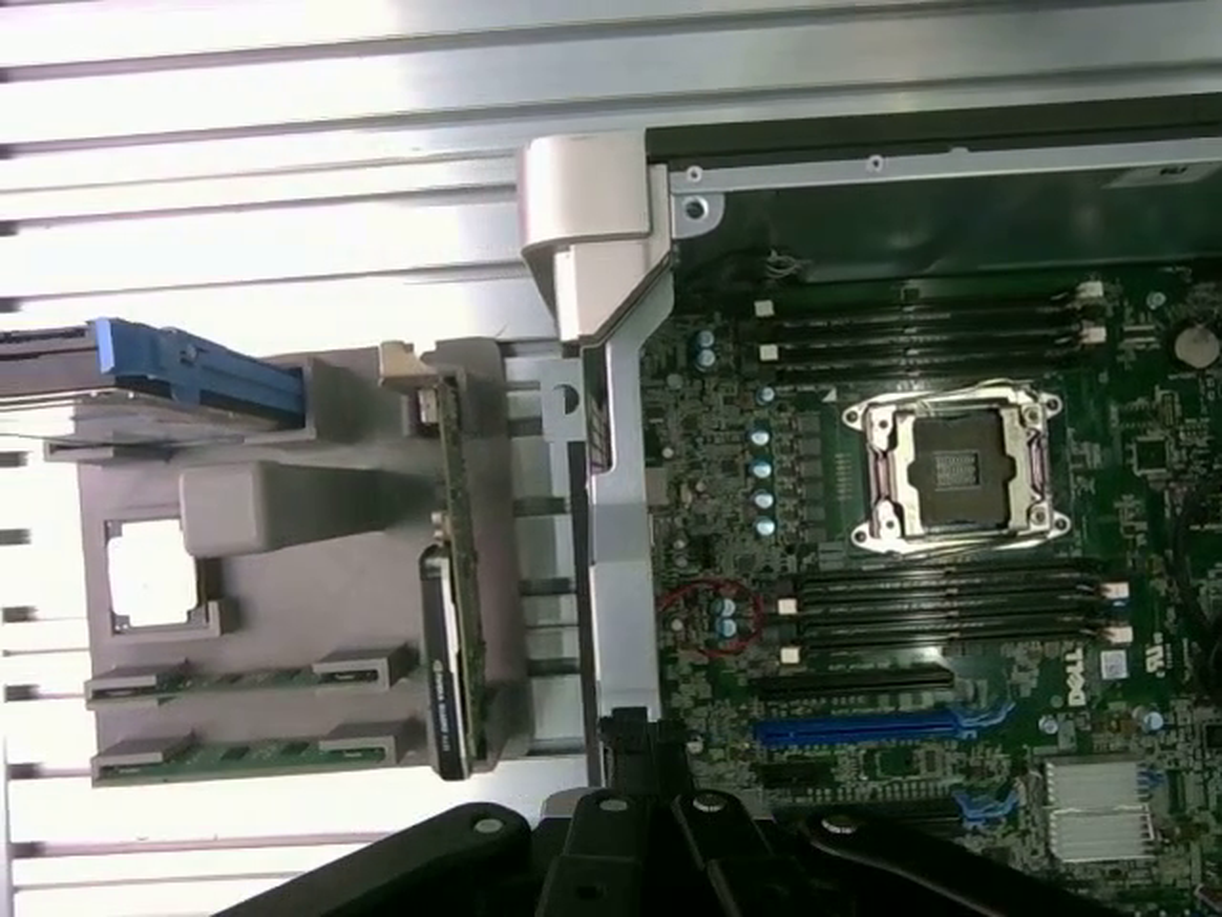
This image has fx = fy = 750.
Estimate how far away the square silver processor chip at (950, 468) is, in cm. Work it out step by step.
Real size ≈ 8.3 cm
Endpoints: (869, 474), (1048, 462)
Size in the image = √((1048 - 869)² + (474 - 462)²) = 179 px
Depth = focal length × real size / size in the image = 750 × 8.3 / 179 = 34.8 cm
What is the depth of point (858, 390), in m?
0.351
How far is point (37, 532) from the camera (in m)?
0.384
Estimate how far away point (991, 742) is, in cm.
34.7
